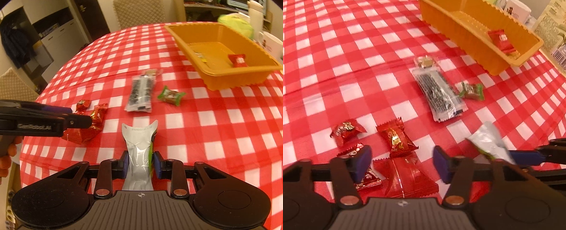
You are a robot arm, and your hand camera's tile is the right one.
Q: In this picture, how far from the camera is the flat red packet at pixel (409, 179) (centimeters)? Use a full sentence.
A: The range from the camera to the flat red packet at pixel (409, 179) is 15.6 cm.
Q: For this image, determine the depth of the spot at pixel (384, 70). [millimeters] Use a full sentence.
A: The estimated depth of the spot at pixel (384, 70) from the camera is 266 mm.
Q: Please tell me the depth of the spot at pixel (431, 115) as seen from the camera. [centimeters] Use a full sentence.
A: The spot at pixel (431, 115) sits 24.5 cm from the camera.
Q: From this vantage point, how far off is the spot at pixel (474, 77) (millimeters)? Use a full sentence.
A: In camera coordinates, the spot at pixel (474, 77) has a depth of 305 mm.
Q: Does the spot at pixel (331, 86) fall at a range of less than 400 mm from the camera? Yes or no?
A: yes
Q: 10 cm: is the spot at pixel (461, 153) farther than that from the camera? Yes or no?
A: yes
